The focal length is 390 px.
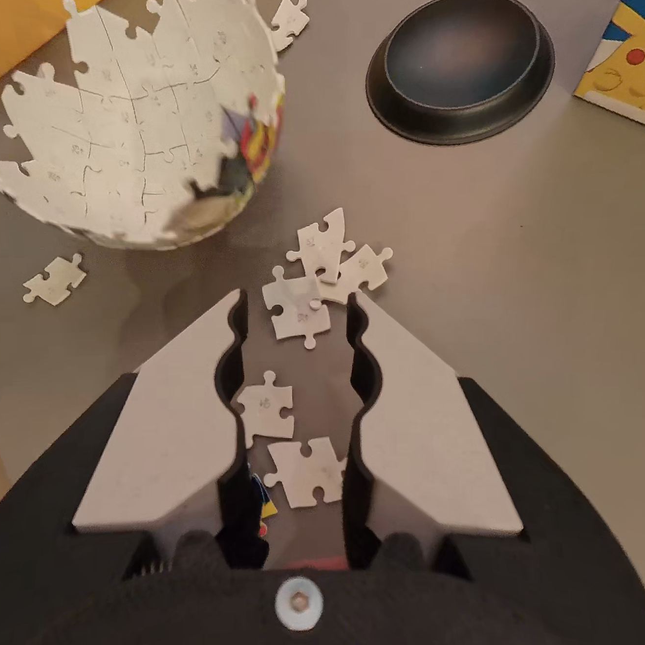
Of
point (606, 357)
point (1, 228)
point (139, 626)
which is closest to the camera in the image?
point (139, 626)

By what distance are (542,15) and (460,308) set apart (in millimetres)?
164

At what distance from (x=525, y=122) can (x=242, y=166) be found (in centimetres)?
14.4

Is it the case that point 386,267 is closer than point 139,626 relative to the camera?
No

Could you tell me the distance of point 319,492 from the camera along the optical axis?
16.8cm

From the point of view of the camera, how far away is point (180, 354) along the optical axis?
97mm

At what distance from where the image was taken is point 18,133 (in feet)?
0.576

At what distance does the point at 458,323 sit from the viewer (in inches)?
7.04

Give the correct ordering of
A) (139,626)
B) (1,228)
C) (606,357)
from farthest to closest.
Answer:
(1,228), (606,357), (139,626)

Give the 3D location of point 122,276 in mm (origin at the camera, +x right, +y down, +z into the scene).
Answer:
(-115, -26, 219)

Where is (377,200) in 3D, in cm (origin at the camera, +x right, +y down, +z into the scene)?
(2.7, -6.2, 20.4)

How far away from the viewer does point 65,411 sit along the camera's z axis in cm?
20.1

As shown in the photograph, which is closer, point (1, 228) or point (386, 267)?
point (386, 267)

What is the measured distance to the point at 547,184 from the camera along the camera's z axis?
190 mm

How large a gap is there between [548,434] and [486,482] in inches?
4.28

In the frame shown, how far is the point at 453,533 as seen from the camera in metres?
0.063

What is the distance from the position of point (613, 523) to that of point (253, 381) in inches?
5.96

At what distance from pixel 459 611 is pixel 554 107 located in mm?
225

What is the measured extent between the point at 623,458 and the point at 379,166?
0.165 m

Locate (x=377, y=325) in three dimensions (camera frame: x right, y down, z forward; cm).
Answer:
(1.5, 0.1, 11.3)

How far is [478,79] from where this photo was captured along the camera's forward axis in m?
0.198

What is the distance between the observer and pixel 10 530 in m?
0.057
